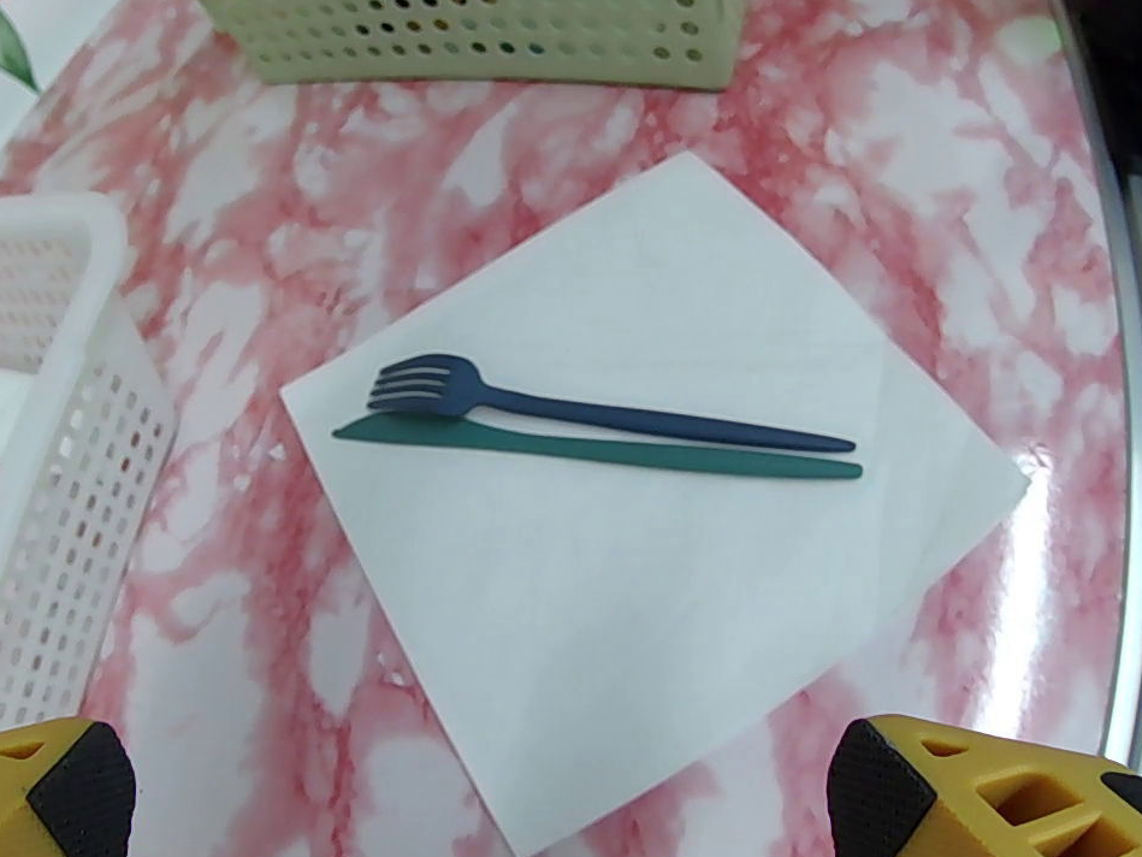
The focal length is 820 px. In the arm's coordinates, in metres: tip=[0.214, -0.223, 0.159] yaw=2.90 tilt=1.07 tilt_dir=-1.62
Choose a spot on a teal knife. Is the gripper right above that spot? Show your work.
Teal knife: pixel (380, 427)
Spot straight below the gripper: (605, 793)
Gap right in the image ≈ -0.073 m
Gap up in the image ≈ 0.136 m
Image right, in the arm's axes = (cos(yaw), sin(yaw)) = (cos(2.90), sin(2.90)) = (-0.971, 0.239)
Image up, in the arm's axes = (-sin(yaw), cos(yaw)) = (-0.239, -0.971)
Move = gap right · image right + gap up · image up = -0.073 · (-0.971, 0.239) + 0.136 · (-0.239, -0.971) = (0.038, -0.150) m
New position = tip + move = (0.214, -0.223) + (0.038, -0.150) = (0.252, -0.373) m
Distance to move = √(0.038² + (-0.150)²) = 0.155 m
Lined up (within 0.02 m)? 0.155 ≥ 0.02, so no
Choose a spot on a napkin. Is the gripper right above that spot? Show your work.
Napkin: pixel (595, 625)
Spot straight below the gripper: (605, 793)
Gap right in the image ≈ 0.000 m
Gap up in the image ≈ 0.055 m
Image right, in the arm's axes = (cos(yaw), sin(yaw)) = (cos(2.90), sin(2.90)) = (-0.971, 0.239)
Image up, in the arm's axes = (-sin(yaw), cos(yaw)) = (-0.239, -0.971)
Move = gap right · image right + gap up · image up = 0.000 · (-0.971, 0.239) + 0.055 · (-0.239, -0.971) = (-0.013, -0.053) m
New position = tip + move = (0.214, -0.223) + (-0.013, -0.053) = (0.201, -0.276) m
Distance to move = √((-0.013)² + (-0.053)²) = 0.055 m
Lined up (within 0.02 m)? 0.055 ≥ 0.02, so no
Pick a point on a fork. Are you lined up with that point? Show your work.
Fork: pixel (433, 384)
Spot straight below the gripper: (605, 793)
Gap right in the image ≈ -0.048 m
Gap up in the image ≈ 0.144 m
Image right, in the arm's axes = (cos(yaw), sin(yaw)) = (cos(2.90), sin(2.90)) = (-0.971, 0.239)
Image up, in the arm's axes = (-sin(yaw), cos(yaw)) = (-0.239, -0.971)
Move = gap right · image right + gap up · image up = -0.048 · (-0.971, 0.239) + 0.144 · (-0.239, -0.971) = (0.012, -0.151) m
New position = tip + move = (0.214, -0.223) + (0.012, -0.151) = (0.226, -0.374) m
Distance to move = √(0.012² + (-0.151)²) = 0.151 m
Lined up (within 0.02 m)? 0.151 ≥ 0.02, so no
